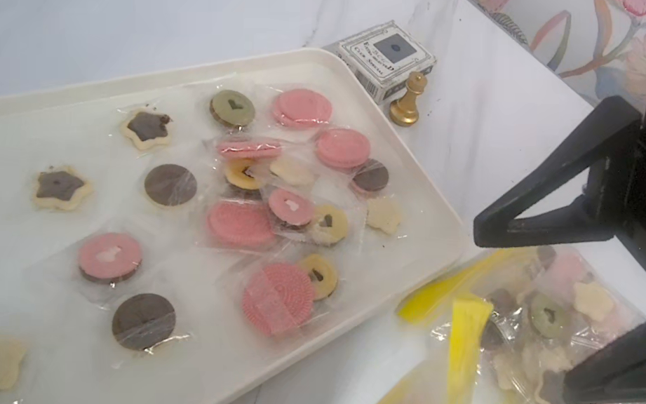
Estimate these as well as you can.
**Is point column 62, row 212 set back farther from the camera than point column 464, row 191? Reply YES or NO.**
NO

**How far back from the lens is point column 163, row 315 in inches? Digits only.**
11.8

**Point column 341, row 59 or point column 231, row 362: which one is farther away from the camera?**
point column 341, row 59

